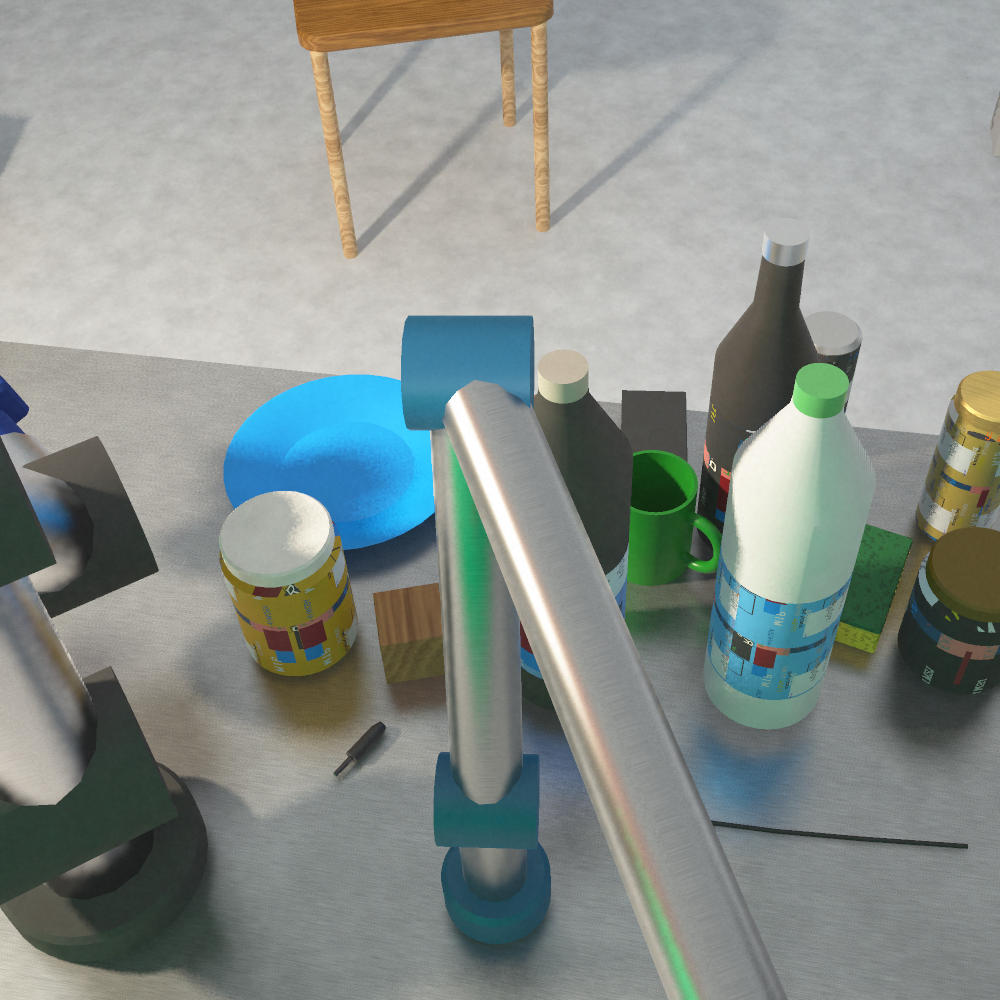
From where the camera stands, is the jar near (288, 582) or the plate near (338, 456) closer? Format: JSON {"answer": "jar"}
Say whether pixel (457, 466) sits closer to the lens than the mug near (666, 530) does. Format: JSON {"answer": true}
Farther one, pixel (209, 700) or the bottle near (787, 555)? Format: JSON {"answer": "pixel (209, 700)"}
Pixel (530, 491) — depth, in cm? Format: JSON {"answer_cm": 55.8}
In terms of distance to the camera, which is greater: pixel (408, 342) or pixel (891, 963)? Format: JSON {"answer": "pixel (891, 963)"}
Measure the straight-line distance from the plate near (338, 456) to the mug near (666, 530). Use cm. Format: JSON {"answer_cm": 32.0}
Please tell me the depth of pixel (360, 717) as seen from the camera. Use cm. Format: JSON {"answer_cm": 95.6}
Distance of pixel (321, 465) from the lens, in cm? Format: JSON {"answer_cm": 112.5}
